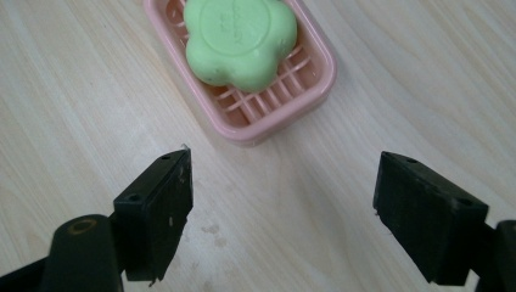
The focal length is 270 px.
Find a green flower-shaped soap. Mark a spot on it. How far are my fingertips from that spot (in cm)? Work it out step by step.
Where the fingertips would meet: pixel (278, 161), depth: about 11.2 cm
Green flower-shaped soap: pixel (242, 31), depth: about 14.1 cm
Forward = object depth - fingertip depth = 14.1 - 11.2 = 2.9 cm
Right of the fingertips: about -1.7 cm
Down from the fingertips: about -6.8 cm
Straight-line distance = sqrt(forward^2 + right^2 + down^2) = sqrt(2.9^2 + (-1.7)^2 + (-6.8)^2) = 7.6 cm
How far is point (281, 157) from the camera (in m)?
0.187
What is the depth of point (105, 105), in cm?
20.0
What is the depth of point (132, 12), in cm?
20.3
